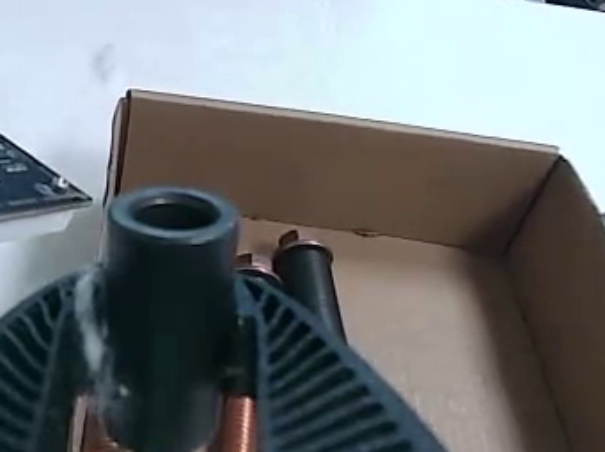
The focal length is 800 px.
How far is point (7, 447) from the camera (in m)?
0.09
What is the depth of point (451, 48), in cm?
42.5
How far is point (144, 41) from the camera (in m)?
0.39
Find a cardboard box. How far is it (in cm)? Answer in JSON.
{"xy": [320, 153], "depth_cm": 28.3}
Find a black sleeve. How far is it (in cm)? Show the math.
Location: (169, 303)
Endpoints: (78, 322), (238, 322)
Apparent span = 238 - 78 = 160 px
Physical span: about 2.4 cm
Depth = focal length * physical span / apparent span = 800 * 2.4 / 160 = 12.0 cm
